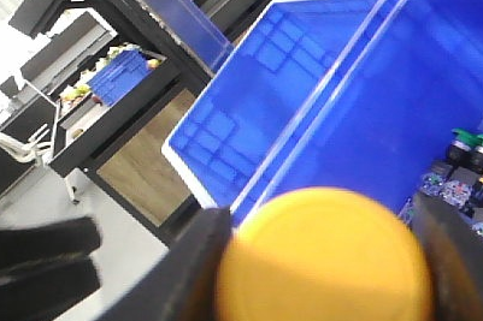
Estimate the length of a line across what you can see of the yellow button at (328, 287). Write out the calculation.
Actual size ≈ 3.7 cm
Edges: (217, 287), (431, 287)
Size in pixels = 431 − 217 = 214 px
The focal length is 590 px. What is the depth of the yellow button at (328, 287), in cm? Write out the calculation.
Distance from the camera = focal length × actual size ÷ size in pixels = 590 × 3.7 ÷ 214 = 10.2 cm
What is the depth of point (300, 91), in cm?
101.6
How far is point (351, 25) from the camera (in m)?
0.828
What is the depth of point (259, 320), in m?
0.097
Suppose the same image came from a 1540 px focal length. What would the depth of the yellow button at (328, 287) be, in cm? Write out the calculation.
Distance from the camera = focal length × actual size ÷ size in pixels = 1540 × 3.7 ÷ 214 = 26.6 cm
